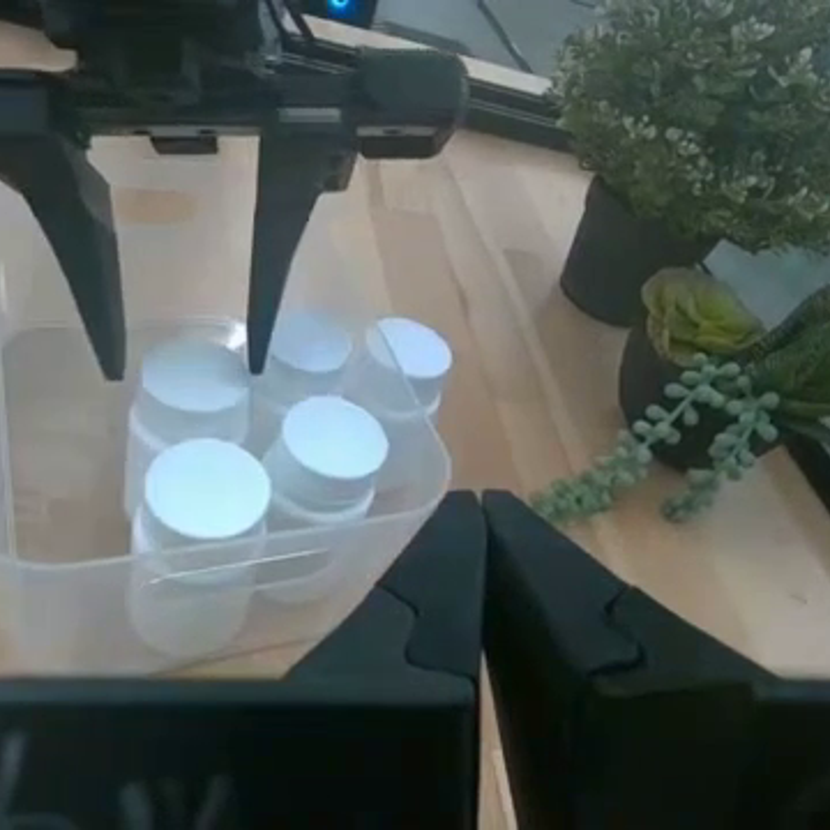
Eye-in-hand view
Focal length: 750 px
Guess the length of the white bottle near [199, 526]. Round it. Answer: 0.07 m.
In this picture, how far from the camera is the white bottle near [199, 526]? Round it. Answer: 0.20 m.
